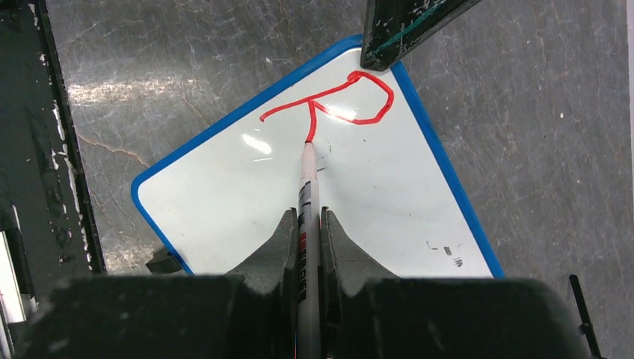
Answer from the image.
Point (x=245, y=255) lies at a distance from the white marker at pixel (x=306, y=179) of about 10.4 cm.
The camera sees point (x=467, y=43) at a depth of 37.0 cm.
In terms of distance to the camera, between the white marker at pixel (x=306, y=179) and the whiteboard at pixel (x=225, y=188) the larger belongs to the whiteboard.
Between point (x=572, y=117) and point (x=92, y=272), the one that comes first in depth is point (x=92, y=272).
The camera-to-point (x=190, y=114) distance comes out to 27.4 cm.
